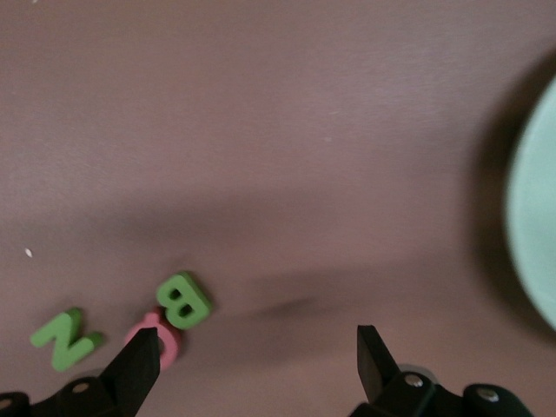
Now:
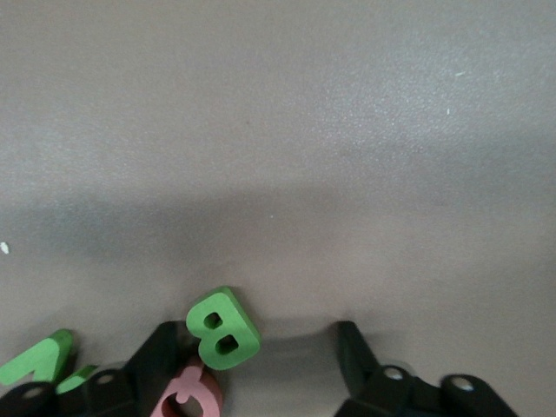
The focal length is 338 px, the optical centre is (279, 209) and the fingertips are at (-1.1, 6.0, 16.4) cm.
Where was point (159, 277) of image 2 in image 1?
[138, 267]
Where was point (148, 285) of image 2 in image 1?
[131, 273]
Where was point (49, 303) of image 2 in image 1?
[62, 289]
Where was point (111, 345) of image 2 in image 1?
[108, 316]
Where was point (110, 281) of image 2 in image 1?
[104, 271]
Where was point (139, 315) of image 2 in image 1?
[127, 294]
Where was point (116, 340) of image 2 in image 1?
[112, 312]
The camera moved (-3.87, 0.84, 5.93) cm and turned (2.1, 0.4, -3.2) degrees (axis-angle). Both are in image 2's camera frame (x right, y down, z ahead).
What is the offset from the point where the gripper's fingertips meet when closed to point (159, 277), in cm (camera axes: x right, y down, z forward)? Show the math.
In image 1: (138, 267)
Lens distortion: small
Corrected for the turn = (138, 267) rotated by (-2.1, -0.4, 3.2) degrees = (131, 272)
Disparity in x = 131 − 159 = -28 px
Pixels from centre = 131 − 279 = -148 px
Depth = (focal length × move right − pixels from centre × move ahead) / disparity = (338 × (-3.87) − (-148) × 5.93) / (-28) = (-1308.06 − (-877.64)) / (-28) = -430.42 / (-28) = 15.4 cm
Right of the camera = (x − centre x) × depth / focal length = (159 − 279) × 15.4 / 338 = -5.5 cm
Down from the camera = (y − centre y) × depth / focal length = (277 − 209) × 15.4 / 338 = 3.1 cm
From the fingertips = (right, down, depth) − fingertips = (-5.5, 3.1, 15.4) − (-1.1, 6.0, 16.4) = (-4.4, -2.9, -1.0) cm
Between the fingers? no
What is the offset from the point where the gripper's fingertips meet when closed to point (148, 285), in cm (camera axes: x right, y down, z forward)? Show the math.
In image 1: (131, 273)
Lens distortion: small
Corrected for the turn = (131, 273) rotated by (-2.1, -0.4, 3.2) degrees = (123, 278)
Disparity in x = 123 − 148 = -25 px
Pixels from centre = 123 − 279 = -156 px
Depth = (focal length × move right − pixels from centre × move ahead) / disparity = (338 × (-3.87) − (-156) × 5.93) / (-25) = (-1308.06 − (-925.08)) / (-25) = -382.98 / (-25) = 15.3 cm
Right of the camera = (x − centre x) × depth / focal length = (148 − 279) × 15.3 / 338 = -5.9 cm
Down from the camera = (y − centre y) × depth / focal length = (285 − 209) × 15.3 / 338 = 3.4 cm
From the fingertips = (right, down, depth) − fingertips = (-5.9, 3.4, 15.3) − (-1.1, 6.0, 16.4) = (-4.8, -2.6, -1.1) cm
Between the fingers? no
